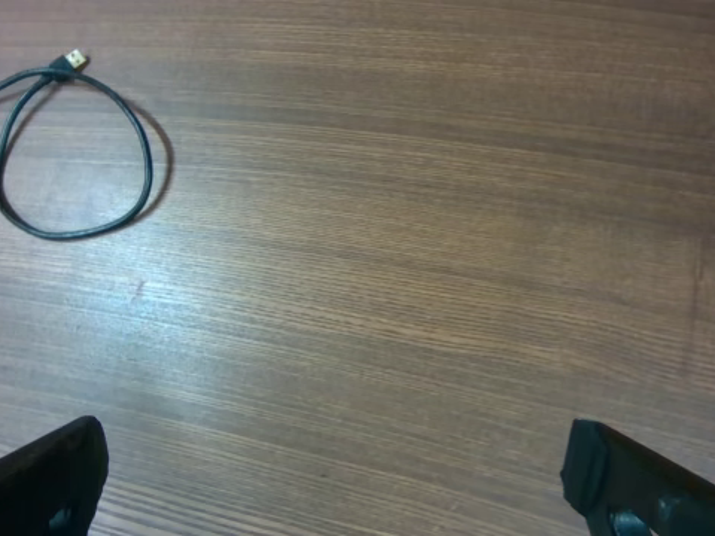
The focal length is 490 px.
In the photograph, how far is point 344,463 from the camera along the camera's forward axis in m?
0.311

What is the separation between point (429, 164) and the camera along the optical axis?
1.165 ft

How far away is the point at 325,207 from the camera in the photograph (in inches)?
14.02

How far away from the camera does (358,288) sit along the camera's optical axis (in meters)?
0.338

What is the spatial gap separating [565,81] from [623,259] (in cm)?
13.9

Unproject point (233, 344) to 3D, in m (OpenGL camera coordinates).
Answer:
(-0.088, -0.054, -0.338)

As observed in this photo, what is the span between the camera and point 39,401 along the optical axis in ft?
1.129

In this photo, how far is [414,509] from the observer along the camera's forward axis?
0.982ft

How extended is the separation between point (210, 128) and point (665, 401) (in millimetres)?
373

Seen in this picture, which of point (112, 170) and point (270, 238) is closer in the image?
point (270, 238)

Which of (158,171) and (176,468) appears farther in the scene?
(158,171)

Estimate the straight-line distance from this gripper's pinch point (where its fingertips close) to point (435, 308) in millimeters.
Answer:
240

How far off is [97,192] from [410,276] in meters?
0.259

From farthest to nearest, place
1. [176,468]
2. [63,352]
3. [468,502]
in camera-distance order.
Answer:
[63,352] → [176,468] → [468,502]

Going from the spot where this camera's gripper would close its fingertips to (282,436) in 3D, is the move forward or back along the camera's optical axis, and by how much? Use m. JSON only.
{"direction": "forward", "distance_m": 0.224}

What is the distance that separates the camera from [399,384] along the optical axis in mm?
319

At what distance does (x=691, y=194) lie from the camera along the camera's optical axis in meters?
0.328

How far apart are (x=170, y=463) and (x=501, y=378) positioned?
228 mm

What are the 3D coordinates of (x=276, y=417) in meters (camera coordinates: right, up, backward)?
(-0.055, -0.100, -0.322)

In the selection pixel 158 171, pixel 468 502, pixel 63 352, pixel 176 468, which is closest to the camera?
pixel 468 502

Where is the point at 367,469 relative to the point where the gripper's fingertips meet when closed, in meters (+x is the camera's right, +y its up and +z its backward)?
(0.009, -0.094, -0.213)

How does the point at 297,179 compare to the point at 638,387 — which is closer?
the point at 638,387

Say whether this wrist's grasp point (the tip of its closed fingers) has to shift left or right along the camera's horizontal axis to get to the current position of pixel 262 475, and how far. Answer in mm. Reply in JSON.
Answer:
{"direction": "left", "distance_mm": 59}

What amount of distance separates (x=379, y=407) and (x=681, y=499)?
258 mm

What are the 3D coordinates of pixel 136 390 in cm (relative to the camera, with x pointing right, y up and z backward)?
(-15.7, -8.7, -33.8)

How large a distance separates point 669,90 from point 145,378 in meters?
0.428

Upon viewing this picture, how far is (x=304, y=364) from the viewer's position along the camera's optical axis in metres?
0.329
